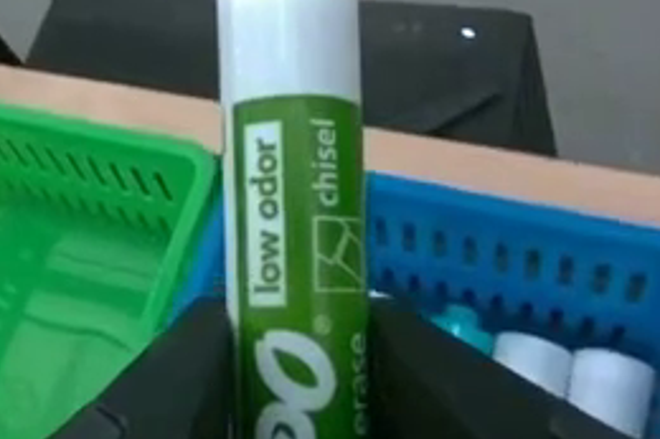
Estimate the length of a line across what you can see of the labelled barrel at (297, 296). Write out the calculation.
Physical span ≈ 1.6 cm
Edges: (227, 299), (367, 294)
Apparent span = √((367 - 227)² + (299 - 294)²) = 140 px
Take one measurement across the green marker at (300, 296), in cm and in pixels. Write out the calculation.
Physical span ≈ 1.6 cm
Edges: (226, 299), (365, 294)
Apparent span = √((365 - 226)² + (299 - 294)²) = 139 px
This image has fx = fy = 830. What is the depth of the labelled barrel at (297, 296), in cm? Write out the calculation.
Depth = focal length × physical span / apparent span = 830 × 1.6 / 140 = 9.5 cm
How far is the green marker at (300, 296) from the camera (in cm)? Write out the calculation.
Depth = focal length × physical span / apparent span = 830 × 1.6 / 139 = 9.6 cm
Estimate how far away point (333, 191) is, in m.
0.094
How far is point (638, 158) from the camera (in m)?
1.084
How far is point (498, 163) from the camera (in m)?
0.237
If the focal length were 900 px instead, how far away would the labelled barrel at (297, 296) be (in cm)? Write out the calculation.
Depth = focal length × physical span / apparent span = 900 × 1.6 / 140 = 10.3 cm
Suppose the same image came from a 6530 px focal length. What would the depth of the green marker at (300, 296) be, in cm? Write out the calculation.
Depth = focal length × physical span / apparent span = 6530 × 1.6 / 139 = 75.2 cm
